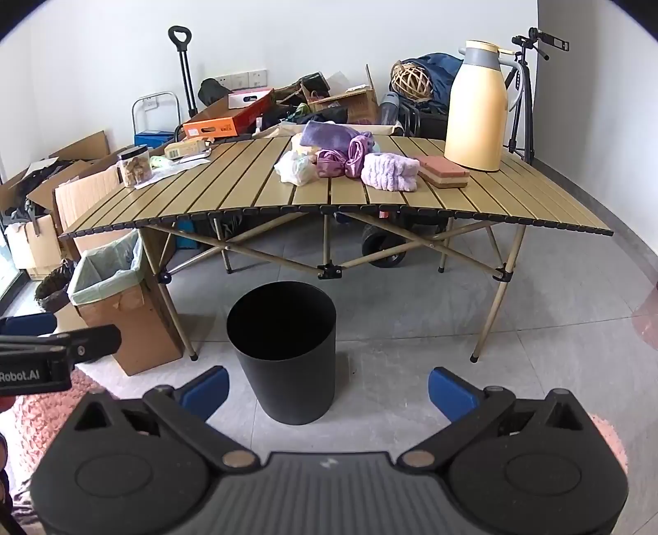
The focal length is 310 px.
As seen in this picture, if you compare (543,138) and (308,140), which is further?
(543,138)

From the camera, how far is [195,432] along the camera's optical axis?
0.062 metres

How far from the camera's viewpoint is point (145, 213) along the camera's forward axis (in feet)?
1.566

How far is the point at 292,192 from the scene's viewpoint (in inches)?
19.20

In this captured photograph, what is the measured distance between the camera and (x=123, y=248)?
75.6cm

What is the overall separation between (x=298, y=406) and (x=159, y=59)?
167.3 cm

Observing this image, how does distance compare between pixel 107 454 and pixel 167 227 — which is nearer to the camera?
pixel 107 454

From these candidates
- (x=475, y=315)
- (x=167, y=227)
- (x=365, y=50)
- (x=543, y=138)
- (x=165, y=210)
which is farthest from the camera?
(x=543, y=138)

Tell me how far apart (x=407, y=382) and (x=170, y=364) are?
0.694 metres

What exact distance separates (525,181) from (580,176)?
2186mm

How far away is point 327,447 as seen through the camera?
2.118 feet

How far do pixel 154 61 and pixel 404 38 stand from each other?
4.043ft

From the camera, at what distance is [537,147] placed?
219.1 cm

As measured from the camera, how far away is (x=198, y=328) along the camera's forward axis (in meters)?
0.937

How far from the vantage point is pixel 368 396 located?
2.449ft

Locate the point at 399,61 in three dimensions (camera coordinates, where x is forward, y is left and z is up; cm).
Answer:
(102.2, -30.2, 102.6)

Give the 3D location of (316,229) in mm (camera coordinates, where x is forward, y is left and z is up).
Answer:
(1377, 64, 303)

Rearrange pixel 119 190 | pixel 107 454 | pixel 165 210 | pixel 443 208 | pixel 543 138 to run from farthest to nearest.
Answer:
pixel 543 138 > pixel 119 190 > pixel 165 210 > pixel 443 208 > pixel 107 454

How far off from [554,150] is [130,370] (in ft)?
10.943

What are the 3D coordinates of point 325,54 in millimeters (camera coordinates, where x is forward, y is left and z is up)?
(1077, 26, 1101)

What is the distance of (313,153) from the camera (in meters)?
0.572

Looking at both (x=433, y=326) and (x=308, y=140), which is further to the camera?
(x=433, y=326)

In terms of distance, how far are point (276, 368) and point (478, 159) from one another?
61.5cm
